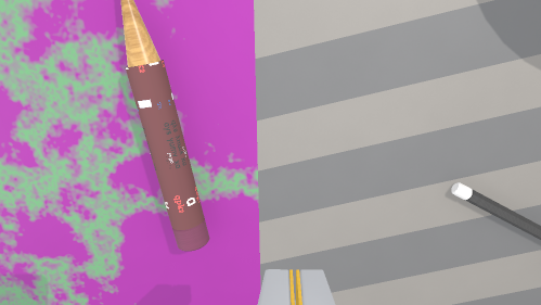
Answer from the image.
Prompt: distance camera the marker at column 162, row 128
[a] 4.9 cm [b] 19.2 cm [c] 9.7 cm
Response: [b] 19.2 cm

Prompt: Report the depth value at the pencil at column 514, row 218.
[a] 45.8 cm [b] 15.4 cm [c] 31.8 cm [d] 22.1 cm
Response: [d] 22.1 cm

Prompt: Which has the larger distance to the camera, the surface at column 151, row 25 or the surface at column 342, row 296?
[a] the surface at column 151, row 25 [b] the surface at column 342, row 296
Response: [b] the surface at column 342, row 296

Prompt: does the camera sit more than 47 cm from the surface at column 451, row 253
[a] No [b] Yes
Response: [a] No

Prompt: From the camera, how far is the surface at column 137, row 51?
[a] 18.3 cm [b] 9.7 cm [c] 5.1 cm
Response: [a] 18.3 cm

Prompt: How far off is the surface at column 140, row 200 from whoever took this picture?
[a] 3.6 cm [b] 12.2 cm [c] 6.6 cm [d] 22.3 cm
Response: [d] 22.3 cm

Prompt: What is the direct line distance between the pencil at column 514, row 218 and the marker at column 162, row 128?
[a] 19.6 cm [b] 41.5 cm
Response: [a] 19.6 cm

Prompt: Estimate depth: the surface at column 403, row 64.
[a] 20.1 cm [b] 34.2 cm
Response: [a] 20.1 cm

